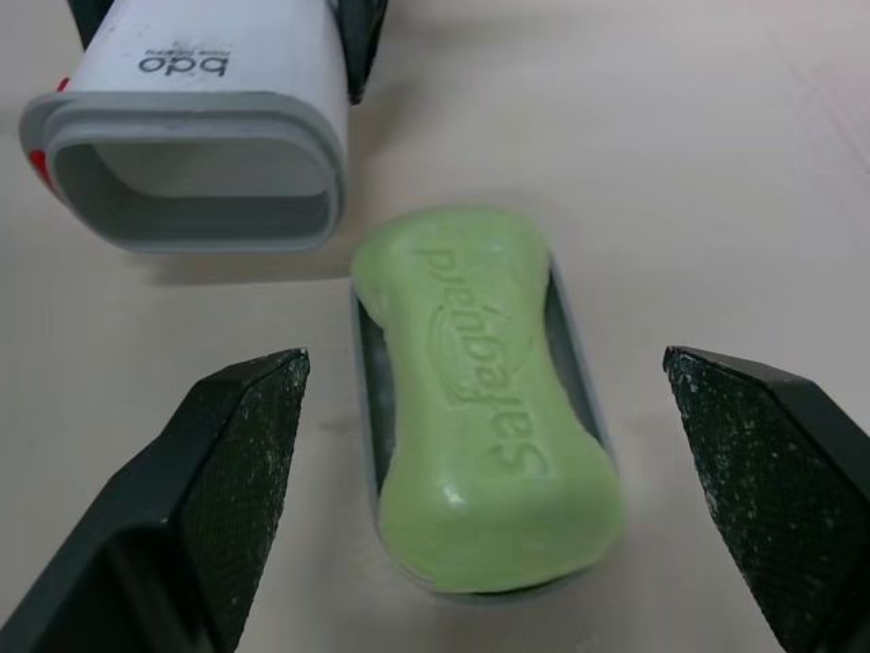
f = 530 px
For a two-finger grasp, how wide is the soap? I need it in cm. About 5.3 cm
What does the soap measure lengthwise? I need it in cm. About 8.6 cm
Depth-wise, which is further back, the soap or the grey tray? The grey tray
